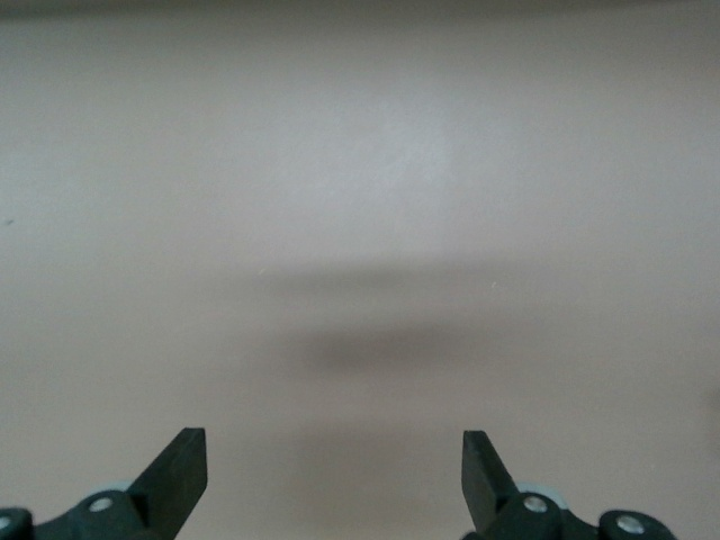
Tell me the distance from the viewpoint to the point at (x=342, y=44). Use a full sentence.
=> The range from the camera to the point at (x=342, y=44) is 484 millimetres.
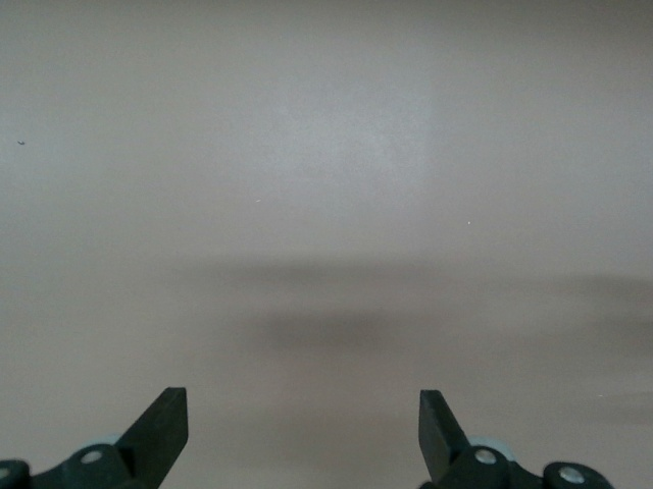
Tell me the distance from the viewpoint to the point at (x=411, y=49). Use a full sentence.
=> The range from the camera to the point at (x=411, y=49) is 488 millimetres.
